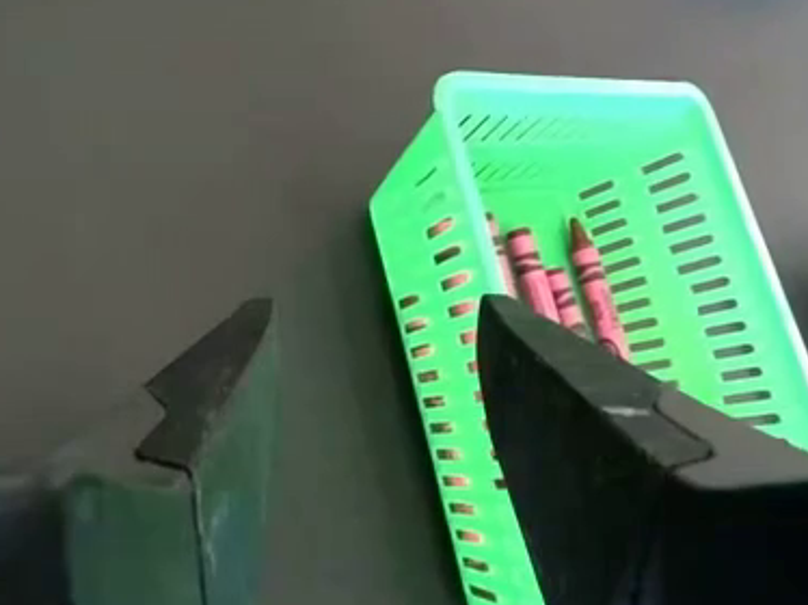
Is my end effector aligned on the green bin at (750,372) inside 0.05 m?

no

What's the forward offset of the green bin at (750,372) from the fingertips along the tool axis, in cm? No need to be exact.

9 cm

